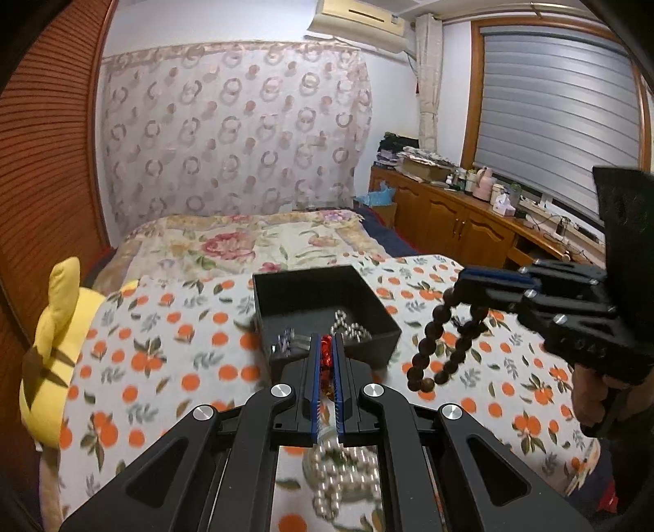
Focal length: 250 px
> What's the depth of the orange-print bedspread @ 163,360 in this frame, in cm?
22.7cm
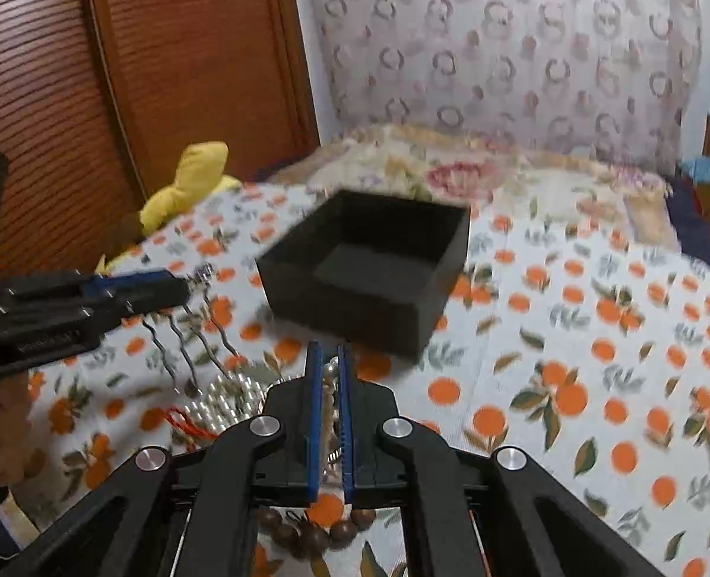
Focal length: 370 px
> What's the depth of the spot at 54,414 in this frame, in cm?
22.2cm
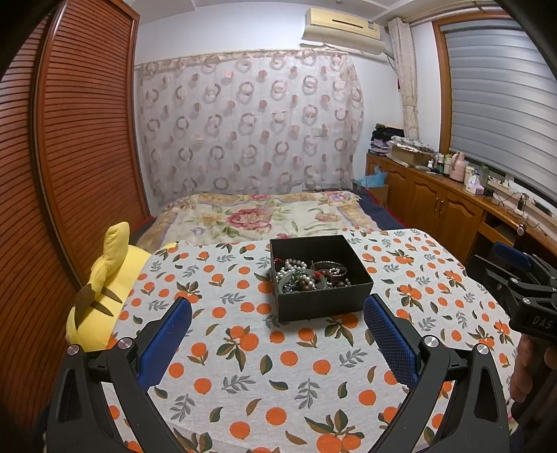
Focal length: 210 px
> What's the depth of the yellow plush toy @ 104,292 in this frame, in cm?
40.5cm
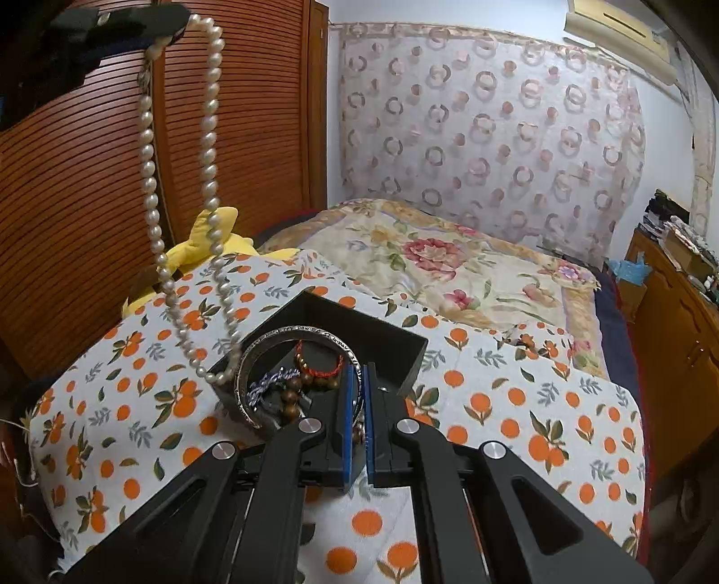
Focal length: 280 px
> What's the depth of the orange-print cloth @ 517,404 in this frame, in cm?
22.4cm
